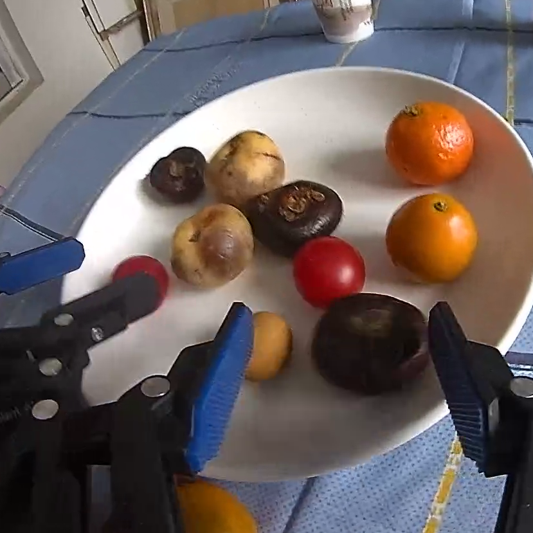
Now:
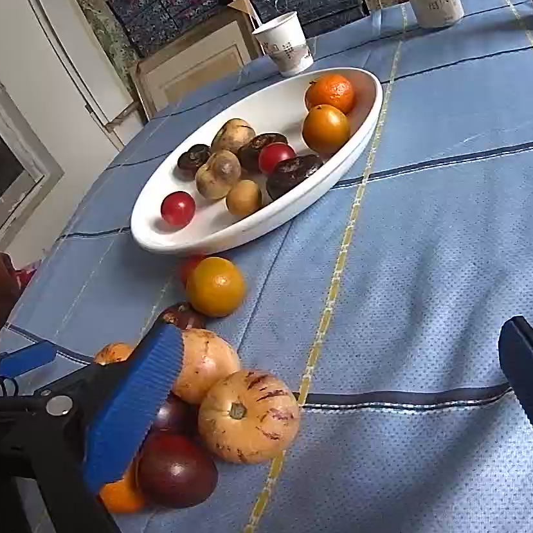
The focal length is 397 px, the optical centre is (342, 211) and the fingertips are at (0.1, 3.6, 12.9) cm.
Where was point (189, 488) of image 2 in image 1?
out of view
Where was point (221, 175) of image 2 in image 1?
[217, 264]
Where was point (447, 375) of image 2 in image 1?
out of view
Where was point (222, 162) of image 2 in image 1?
[222, 238]
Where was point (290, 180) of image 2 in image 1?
[364, 361]
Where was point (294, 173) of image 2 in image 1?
[374, 347]
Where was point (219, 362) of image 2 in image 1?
out of view
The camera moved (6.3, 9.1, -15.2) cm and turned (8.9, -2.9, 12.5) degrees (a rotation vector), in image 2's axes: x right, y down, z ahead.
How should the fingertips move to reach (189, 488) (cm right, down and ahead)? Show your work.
Match in image 1: out of view, so can't triangulate
Depth by eye ~ 13.2 cm
Right of the camera ~ -6.7 cm
Down from the camera ~ 12.1 cm
From the fingertips = (right, down, depth) - fingertips = (-6.7, 12.1, 13.2) - (0.1, 3.6, 12.9) = (-6.8, 8.5, 0.3) cm
Would closing now pinch that exact spot? no
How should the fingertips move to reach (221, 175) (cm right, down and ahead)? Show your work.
Match in image 1: (217, 264)
Lens distortion: small
Corrected for the turn = (217, 264) rotated by (-8.9, 2.9, -12.5) degrees = (256, 352)
Disparity in y = 352 - 175 = 177 px
Pixels from centre = 352 - 211 = 141 px
Depth = (focal length * move down - pixels from centre * move ahead) / disparity = (397 * 9.1 - 141 * (-15.2)) / 177 = (3612.7 - (-2143.2)) / 177 = 5755.9 / 177 = 32.5 cm
Right of the camera ~ -10.3 cm
Down from the camera ~ -3.0 cm
From the fingertips = (right, down, depth) - fingertips = (-10.3, -3.0, 32.5) - (0.1, 3.6, 12.9) = (-10.4, -6.6, 19.6) cm
Would closing now pinch that exact spot? no
